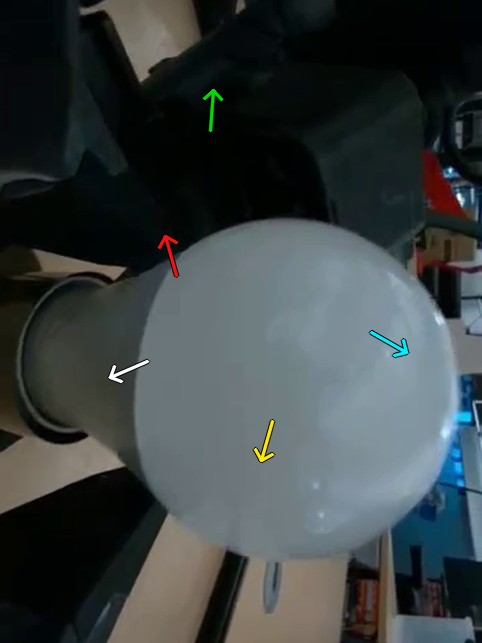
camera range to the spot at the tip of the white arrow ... 7 centimeters.
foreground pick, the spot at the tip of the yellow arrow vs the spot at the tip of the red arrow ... The spot at the tip of the yellow arrow.
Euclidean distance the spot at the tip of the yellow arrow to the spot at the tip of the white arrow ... 3 centimeters.
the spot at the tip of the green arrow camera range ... 13 centimeters.
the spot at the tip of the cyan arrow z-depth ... 6 centimeters.
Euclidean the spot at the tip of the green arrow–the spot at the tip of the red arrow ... 6 centimeters.
